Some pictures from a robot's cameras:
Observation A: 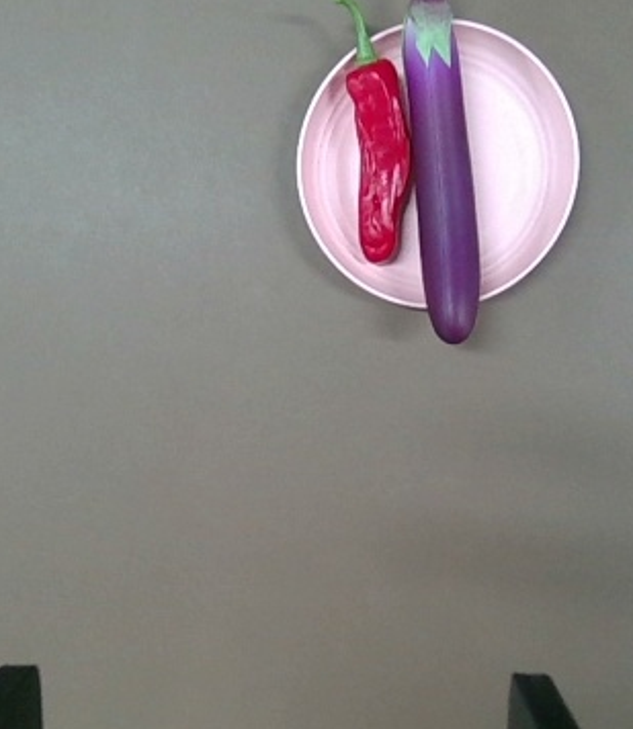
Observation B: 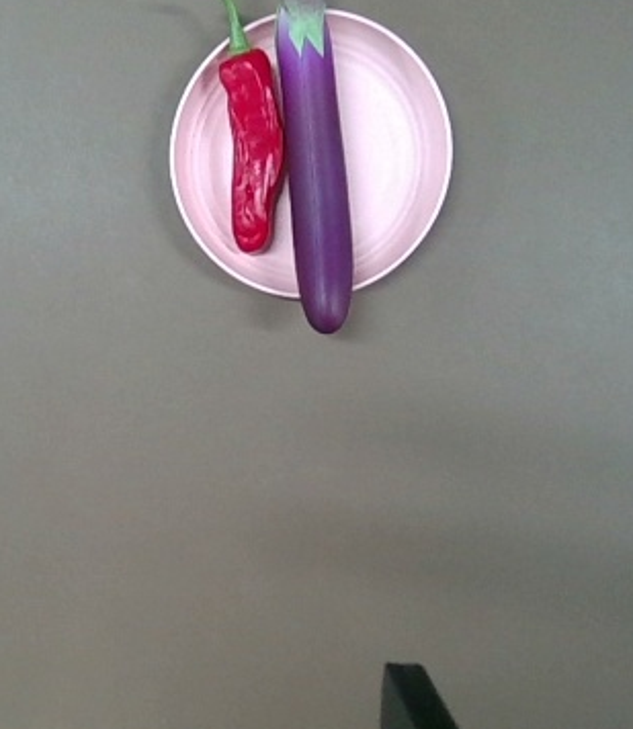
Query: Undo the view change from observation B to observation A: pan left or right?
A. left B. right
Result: B.
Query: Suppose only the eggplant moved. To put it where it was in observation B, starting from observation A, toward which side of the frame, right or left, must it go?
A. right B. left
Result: B.
